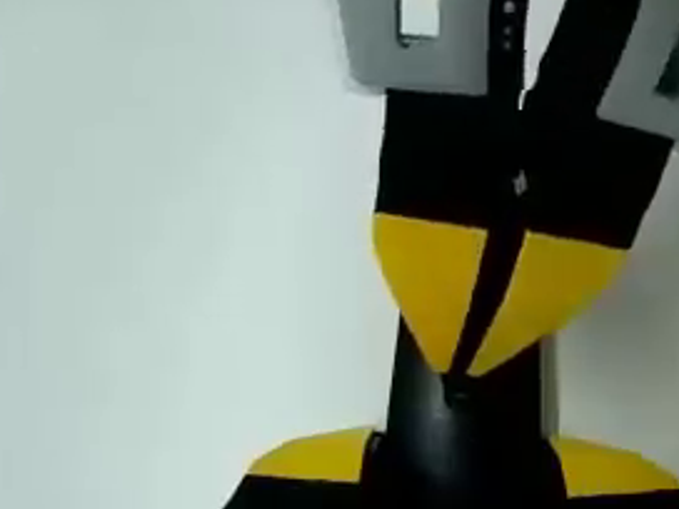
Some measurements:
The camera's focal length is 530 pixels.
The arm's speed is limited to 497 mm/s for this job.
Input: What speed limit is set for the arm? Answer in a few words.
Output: 497 mm/s
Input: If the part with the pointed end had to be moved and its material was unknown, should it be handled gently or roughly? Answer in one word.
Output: Gently
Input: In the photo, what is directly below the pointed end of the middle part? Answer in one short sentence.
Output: A dark, shiny upright part is directly below the pointed end.
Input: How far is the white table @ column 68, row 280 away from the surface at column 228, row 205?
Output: 0.073 metres
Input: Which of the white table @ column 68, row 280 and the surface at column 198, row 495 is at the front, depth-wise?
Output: The surface at column 198, row 495
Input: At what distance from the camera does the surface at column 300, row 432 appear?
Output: 0.144 metres
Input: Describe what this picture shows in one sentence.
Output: Black and yellow parts, with grey pieces at the top edge, are seen against a plain, pale background.
